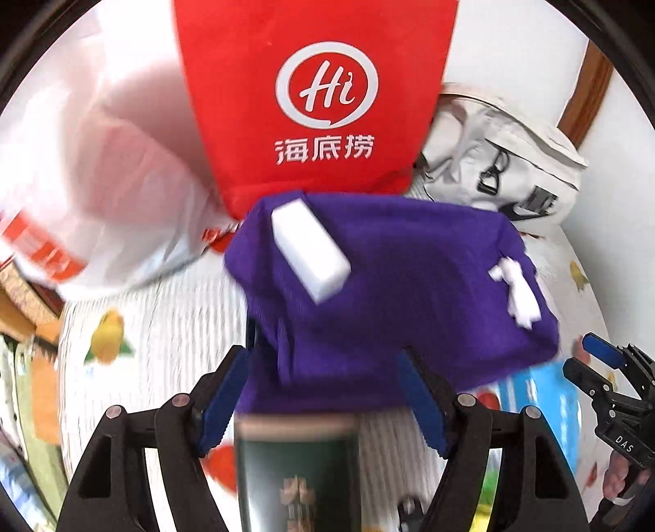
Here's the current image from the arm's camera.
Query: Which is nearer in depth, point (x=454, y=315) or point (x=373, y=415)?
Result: point (x=373, y=415)
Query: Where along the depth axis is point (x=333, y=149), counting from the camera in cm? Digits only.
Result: 22.1
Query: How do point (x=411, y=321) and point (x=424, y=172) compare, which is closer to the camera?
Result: point (x=411, y=321)
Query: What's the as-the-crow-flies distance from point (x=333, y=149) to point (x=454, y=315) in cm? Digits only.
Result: 21.1
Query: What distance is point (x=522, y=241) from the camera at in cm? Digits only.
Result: 26.3
